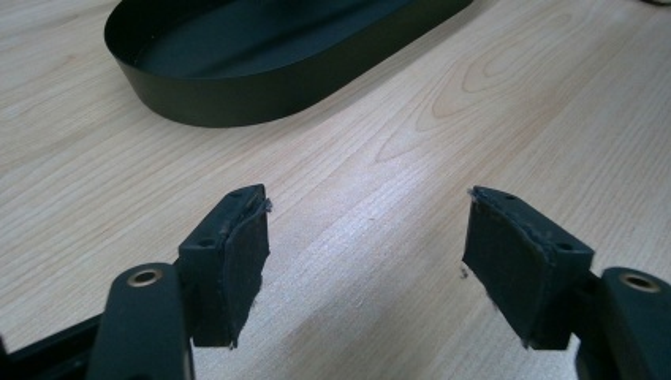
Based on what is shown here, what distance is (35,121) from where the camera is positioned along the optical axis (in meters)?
0.198

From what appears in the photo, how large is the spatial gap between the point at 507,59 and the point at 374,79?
0.087 metres

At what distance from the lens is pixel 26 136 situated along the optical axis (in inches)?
7.46

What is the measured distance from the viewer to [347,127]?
0.605 ft

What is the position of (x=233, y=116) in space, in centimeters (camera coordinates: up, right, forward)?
(3.9, -5.4, 18.1)

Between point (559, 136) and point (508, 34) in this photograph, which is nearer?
point (559, 136)

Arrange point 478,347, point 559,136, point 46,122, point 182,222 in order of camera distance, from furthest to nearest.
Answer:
point 46,122 → point 559,136 → point 182,222 → point 478,347

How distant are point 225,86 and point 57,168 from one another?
97 mm

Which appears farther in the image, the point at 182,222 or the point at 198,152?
the point at 198,152

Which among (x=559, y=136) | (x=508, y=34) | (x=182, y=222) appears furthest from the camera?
(x=508, y=34)

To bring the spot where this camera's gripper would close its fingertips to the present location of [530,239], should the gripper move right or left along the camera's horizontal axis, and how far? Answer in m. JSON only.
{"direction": "right", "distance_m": 0.032}

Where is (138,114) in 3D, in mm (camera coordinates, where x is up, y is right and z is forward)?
(44, -114, 198)

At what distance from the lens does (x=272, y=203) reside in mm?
155

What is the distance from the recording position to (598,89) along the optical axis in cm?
19.5

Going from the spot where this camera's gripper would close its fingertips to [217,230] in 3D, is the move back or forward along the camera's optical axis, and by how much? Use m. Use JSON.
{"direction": "back", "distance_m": 0.038}

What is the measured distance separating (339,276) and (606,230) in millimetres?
113

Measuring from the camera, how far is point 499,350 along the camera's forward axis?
0.116m

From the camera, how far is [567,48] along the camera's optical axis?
221mm

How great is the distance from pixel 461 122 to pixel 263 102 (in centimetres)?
10.5

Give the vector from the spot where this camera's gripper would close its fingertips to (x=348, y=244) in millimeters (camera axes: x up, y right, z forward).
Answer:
(-15, -4, 29)

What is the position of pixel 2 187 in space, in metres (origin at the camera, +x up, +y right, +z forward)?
(0.001, -0.163, 0.167)

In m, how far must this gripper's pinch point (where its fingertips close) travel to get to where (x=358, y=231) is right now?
0.034

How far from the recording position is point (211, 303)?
72mm

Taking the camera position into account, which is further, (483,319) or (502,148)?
(502,148)

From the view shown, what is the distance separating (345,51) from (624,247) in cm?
15.8

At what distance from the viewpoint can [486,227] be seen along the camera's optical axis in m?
0.089

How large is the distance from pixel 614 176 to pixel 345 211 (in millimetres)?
126
